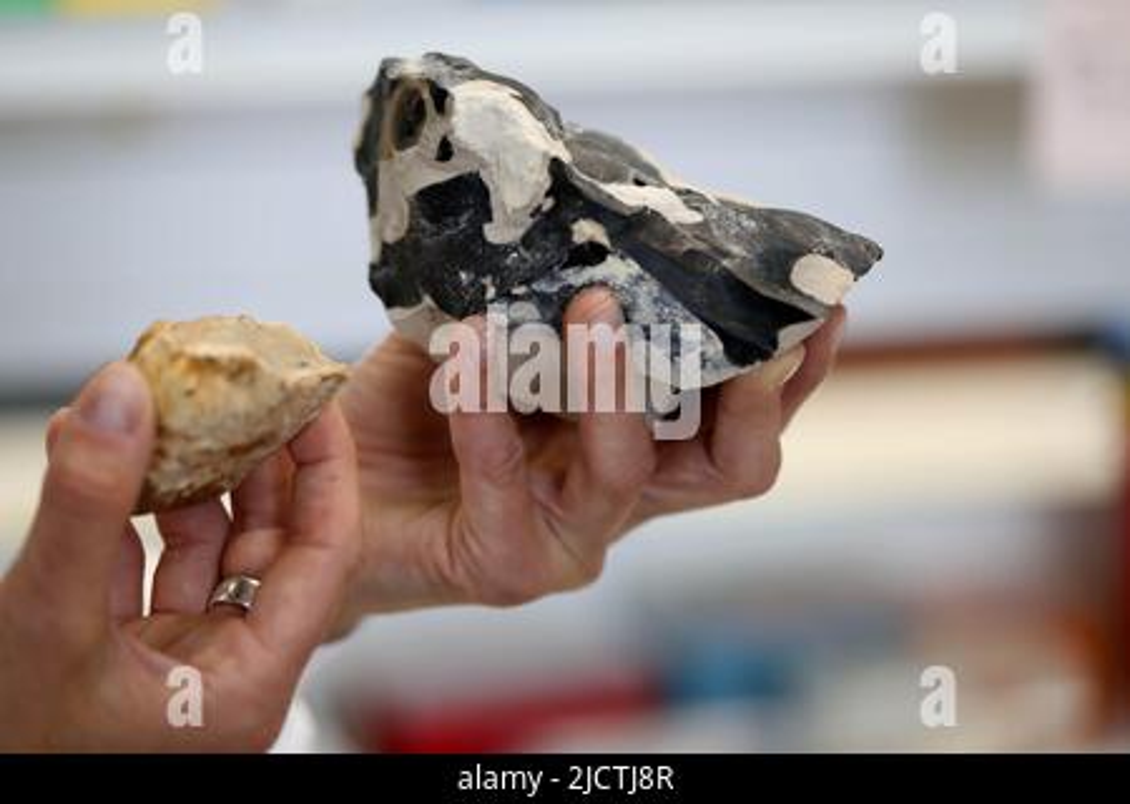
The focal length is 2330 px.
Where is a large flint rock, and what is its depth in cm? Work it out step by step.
Position in the image: (573, 224)
Edges: (357, 154), (834, 305)
Span in the image = sqrt((834 - 357)^2 + (305 - 154)^2) = 500 px
Physical span: about 13.3 cm
Distance = focal length * physical span / span in the image = 2330 * 13.3 / 500 = 62.0 cm
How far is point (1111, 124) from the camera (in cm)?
92.4
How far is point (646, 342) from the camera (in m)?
0.610
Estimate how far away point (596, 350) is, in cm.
61.1
